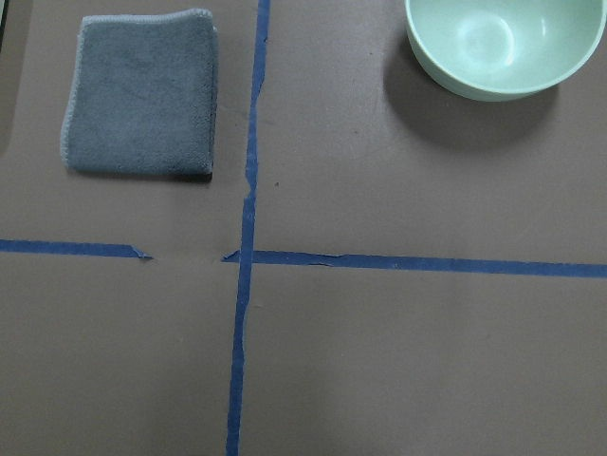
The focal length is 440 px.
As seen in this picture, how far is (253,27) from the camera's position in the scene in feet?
1.185

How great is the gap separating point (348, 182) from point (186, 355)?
7.13 inches

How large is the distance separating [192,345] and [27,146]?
0.211 meters

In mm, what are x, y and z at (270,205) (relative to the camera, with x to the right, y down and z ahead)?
(-27, -16, 343)

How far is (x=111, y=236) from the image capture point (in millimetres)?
345

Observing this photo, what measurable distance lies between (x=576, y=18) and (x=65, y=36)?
15.68 inches

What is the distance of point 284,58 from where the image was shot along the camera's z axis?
357 millimetres

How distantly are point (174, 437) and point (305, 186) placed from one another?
0.212 metres

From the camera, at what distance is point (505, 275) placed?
12.96 inches

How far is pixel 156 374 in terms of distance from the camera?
1.087 ft

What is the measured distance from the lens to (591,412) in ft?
1.035

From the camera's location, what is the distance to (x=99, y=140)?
1.115ft

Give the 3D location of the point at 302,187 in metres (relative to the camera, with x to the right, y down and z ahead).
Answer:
(-0.002, -0.030, 0.344)

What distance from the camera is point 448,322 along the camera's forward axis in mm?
327

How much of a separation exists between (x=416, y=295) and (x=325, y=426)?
0.384 feet

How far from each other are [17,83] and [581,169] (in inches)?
18.07

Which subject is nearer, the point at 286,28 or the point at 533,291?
the point at 533,291

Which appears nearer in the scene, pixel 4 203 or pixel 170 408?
pixel 170 408

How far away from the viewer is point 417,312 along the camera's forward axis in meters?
0.329

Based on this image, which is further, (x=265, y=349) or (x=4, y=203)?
(x=4, y=203)

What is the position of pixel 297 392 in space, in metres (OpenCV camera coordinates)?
(-0.005, 0.123, 0.326)
